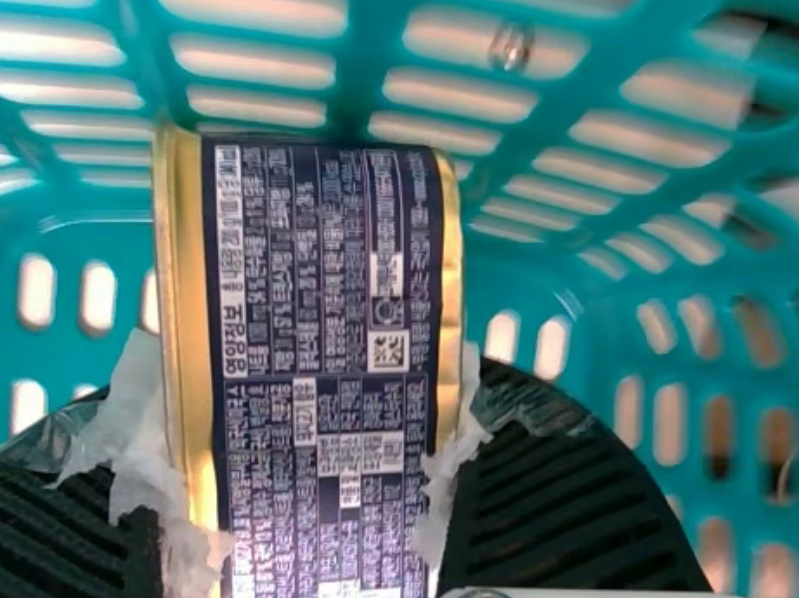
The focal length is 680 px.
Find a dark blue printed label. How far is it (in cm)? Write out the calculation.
Position in the image: (321, 234)
Edge pixels: (214, 390), (436, 381)
Size in pixels = √((436 - 214)² + (390 - 381)²) = 222 px
Real size ≈ 3.5 cm
Distance from the camera = focal length × real size / size in pixels = 680 × 3.5 / 222 = 10.7 cm
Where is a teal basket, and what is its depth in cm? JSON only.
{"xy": [709, 345], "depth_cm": 17.9}
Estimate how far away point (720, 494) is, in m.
0.176
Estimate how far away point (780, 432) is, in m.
0.159
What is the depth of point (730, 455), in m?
0.174
